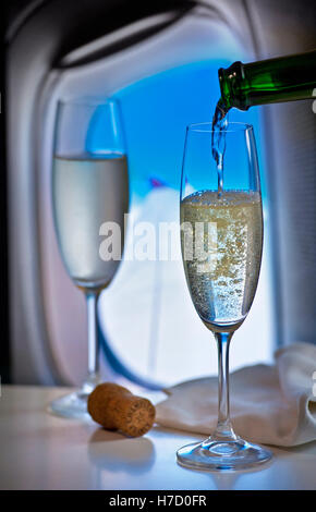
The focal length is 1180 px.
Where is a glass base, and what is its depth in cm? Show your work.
Location: (222, 455)
Endpoints: (177, 455), (271, 454)
Span in the image = sqrt((271 - 177)^2 + (455 - 454)^2) = 94 px
Actual span ≈ 5.9 cm
Distance = focal length * actual span / span in the image = 1180 * 5.9 / 94 = 74.1 cm
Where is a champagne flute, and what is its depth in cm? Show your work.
Location: (222, 267)
Endpoints: (222, 130), (222, 466)
Span in the image = 466 - 130 = 336 px
Actual span ≈ 20.5 cm
Distance = focal length * actual span / span in the image = 1180 * 20.5 / 336 = 72.0 cm
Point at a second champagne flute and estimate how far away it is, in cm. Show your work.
Location: (87, 211)
Endpoints: (83, 416), (92, 98)
Span in the image = sqrt((92 - 83)^2 + (416 - 98)^2) = 318 px
Actual span ≈ 23.8 cm
Distance = focal length * actual span / span in the image = 1180 * 23.8 / 318 = 88.3 cm
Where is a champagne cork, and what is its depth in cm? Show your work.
Location: (120, 410)
Endpoints: (89, 395), (152, 424)
Span in the image = sqrt((152 - 89)^2 + (424 - 395)^2) = 69 px
Actual span ≈ 4.7 cm
Distance = focal length * actual span / span in the image = 1180 * 4.7 / 69 = 80.4 cm
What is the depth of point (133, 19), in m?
0.990
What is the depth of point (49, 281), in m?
1.038
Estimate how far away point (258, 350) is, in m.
0.998
